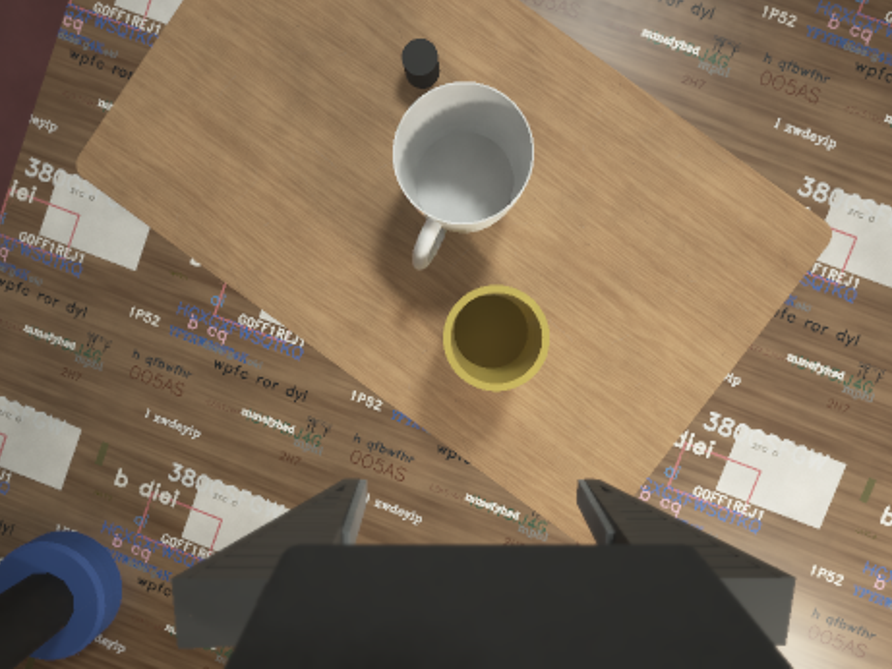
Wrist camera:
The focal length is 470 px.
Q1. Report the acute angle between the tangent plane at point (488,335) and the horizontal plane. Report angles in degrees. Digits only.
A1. 0

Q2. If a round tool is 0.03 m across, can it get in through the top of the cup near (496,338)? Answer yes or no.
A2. Yes

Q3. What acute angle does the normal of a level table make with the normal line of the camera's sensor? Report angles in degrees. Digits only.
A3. 5

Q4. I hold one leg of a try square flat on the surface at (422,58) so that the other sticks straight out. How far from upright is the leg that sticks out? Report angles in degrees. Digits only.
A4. 1

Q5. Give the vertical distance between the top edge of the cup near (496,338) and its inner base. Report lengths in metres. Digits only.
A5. 0.07

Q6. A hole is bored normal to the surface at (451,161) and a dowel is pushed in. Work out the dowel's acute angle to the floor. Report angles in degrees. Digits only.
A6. 90

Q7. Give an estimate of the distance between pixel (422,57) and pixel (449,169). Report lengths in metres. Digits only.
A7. 0.08

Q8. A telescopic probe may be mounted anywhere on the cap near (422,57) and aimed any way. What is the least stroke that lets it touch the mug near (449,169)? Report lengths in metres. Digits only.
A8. 0.04

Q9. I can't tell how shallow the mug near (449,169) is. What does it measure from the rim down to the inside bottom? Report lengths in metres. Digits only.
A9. 0.06

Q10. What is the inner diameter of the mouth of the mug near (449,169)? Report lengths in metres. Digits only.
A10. 0.08

